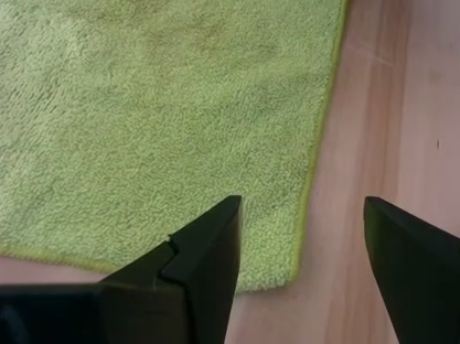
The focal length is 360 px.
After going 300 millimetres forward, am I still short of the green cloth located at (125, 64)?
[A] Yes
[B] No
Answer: [B] No
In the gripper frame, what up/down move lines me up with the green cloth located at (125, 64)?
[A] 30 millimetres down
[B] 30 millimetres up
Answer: [B] 30 millimetres up
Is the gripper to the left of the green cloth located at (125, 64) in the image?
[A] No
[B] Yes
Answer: [A] No
